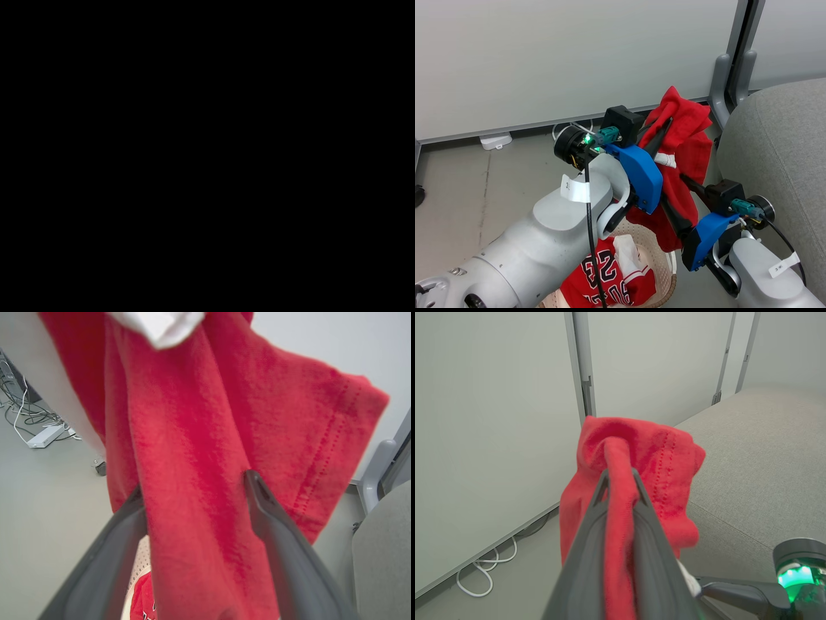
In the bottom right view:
(1) If I'm looking through this camera, how far away is the plain red garment at pixel (651, 453) (m)? Answer in a sentence.
Solution: Relative to the camera, the plain red garment at pixel (651, 453) sits at a depth of 0.102 metres.
(2) Of the two, the surface at (690, 558) and the surface at (569, 413), which one is farther back? Answer in a sentence.
Solution: Of the surface at (690, 558) and the surface at (569, 413), the one sitting further away is the surface at (569, 413).
(3) If I'm looking through this camera, how far away is the surface at (638, 535) (m)? Answer in a sentence.
Solution: The distance from the camera to the surface at (638, 535) is 0.067 metres.
(4) Depth check: which is nearer the camera, the surface at (716, 487) or the surface at (636, 481)? Answer in a sentence.
Solution: Measured from the camera, the closer of the surface at (716, 487) and the surface at (636, 481) is the surface at (636, 481).
(5) Depth check: is the surface at (458, 483) in front of the surface at (758, 376) from the camera's point of view? Reply YES or NO.
Solution: YES
(6) How far is the surface at (716, 487) to the plain red garment at pixel (651, 453) (m)? Answer in a sentence.
Solution: Measured in 3D, the distance from the surface at (716, 487) to the plain red garment at pixel (651, 453) is 0.386 metres.
(7) How far from the surface at (690, 558) is the surface at (636, 481) (m)? Answer in a sentence.
Solution: The direct distance between the surface at (636, 481) and the surface at (690, 558) works out to 0.440 metres.
